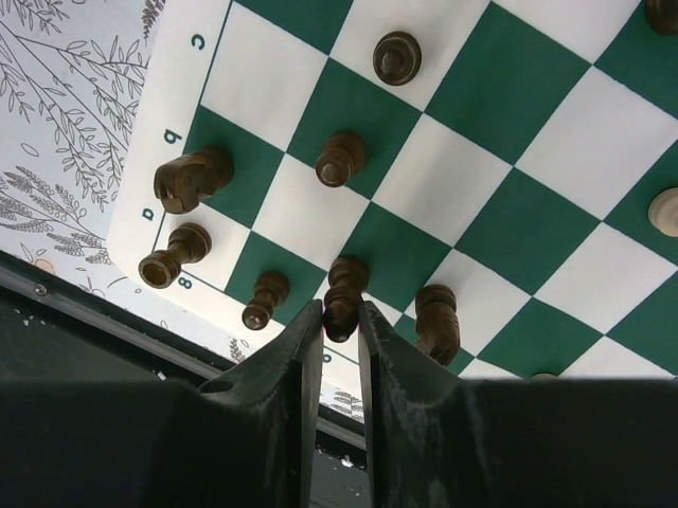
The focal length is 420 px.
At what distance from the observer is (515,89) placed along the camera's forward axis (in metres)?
0.134

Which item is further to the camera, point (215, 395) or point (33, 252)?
point (33, 252)

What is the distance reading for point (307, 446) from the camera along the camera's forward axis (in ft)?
0.395

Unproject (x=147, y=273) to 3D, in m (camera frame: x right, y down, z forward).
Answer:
(-0.074, 0.006, 0.156)

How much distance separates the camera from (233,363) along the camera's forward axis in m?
0.214

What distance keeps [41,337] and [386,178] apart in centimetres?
21.2

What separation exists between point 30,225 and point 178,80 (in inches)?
4.35

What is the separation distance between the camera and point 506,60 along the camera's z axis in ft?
0.428

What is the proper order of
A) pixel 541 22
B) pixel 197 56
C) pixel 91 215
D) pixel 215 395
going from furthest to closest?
1. pixel 91 215
2. pixel 197 56
3. pixel 541 22
4. pixel 215 395

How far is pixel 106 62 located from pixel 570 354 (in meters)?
0.219

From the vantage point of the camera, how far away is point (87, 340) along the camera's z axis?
8.85 inches

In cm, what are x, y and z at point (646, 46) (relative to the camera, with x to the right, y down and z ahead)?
(9.0, -6.3, 12.2)

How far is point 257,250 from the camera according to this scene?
178 mm

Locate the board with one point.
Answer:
(530,222)

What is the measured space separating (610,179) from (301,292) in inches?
4.96

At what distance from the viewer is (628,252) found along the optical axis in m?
0.151

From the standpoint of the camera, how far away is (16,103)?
16.8 cm

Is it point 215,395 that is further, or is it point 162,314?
point 162,314
